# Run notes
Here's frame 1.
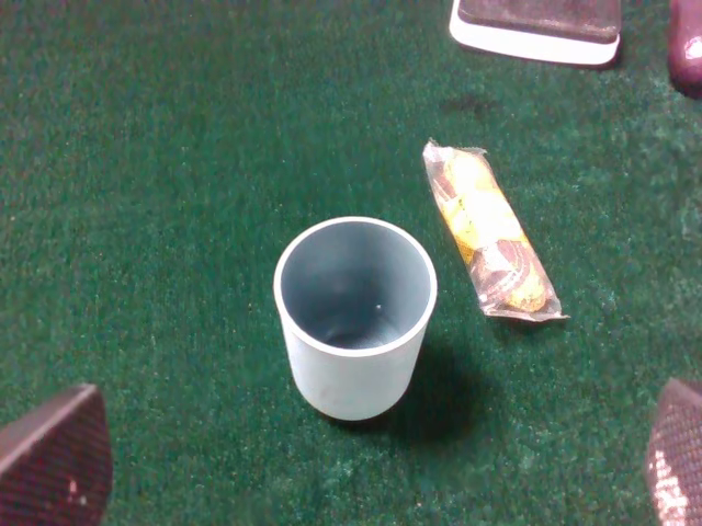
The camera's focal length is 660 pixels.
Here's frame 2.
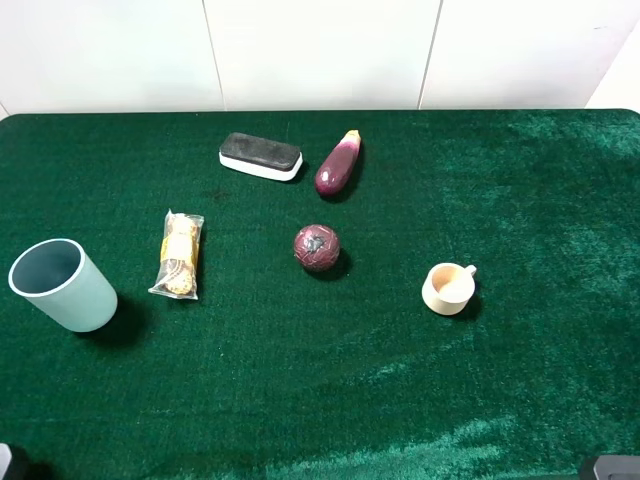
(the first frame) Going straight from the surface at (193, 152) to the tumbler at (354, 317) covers 17.8 centimeters.
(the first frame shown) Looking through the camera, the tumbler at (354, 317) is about 38.2 centimeters away.
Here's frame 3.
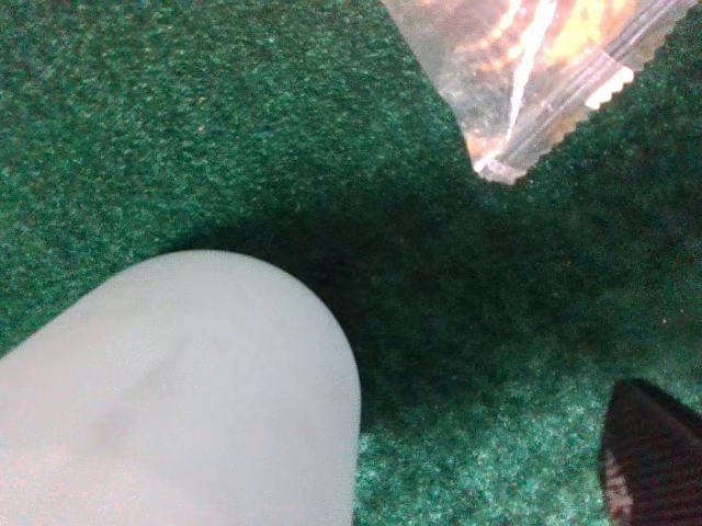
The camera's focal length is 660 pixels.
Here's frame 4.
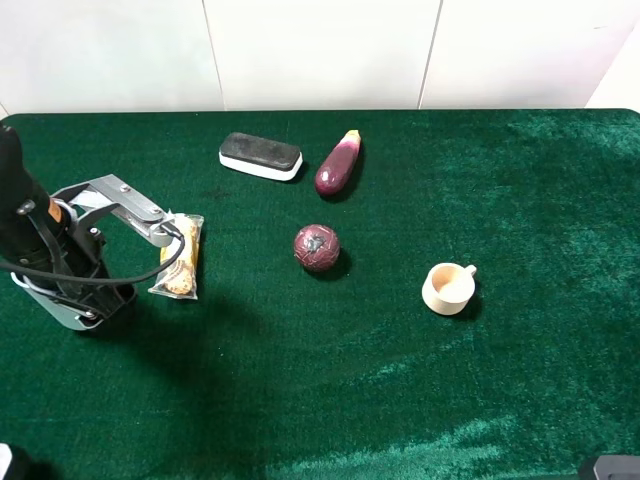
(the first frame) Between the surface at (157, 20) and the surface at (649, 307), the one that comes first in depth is the surface at (649, 307).
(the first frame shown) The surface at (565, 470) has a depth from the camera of 35.9 centimeters.
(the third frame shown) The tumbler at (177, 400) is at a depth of 9.1 centimeters.
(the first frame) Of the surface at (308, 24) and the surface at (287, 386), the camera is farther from the surface at (308, 24).
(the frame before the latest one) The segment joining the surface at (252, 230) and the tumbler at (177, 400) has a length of 7.0 centimeters.
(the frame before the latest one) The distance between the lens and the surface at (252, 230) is 15.5 centimeters.
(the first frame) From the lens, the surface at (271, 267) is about 42.0 centimeters away.
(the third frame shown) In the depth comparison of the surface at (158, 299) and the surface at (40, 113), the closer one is the surface at (158, 299).
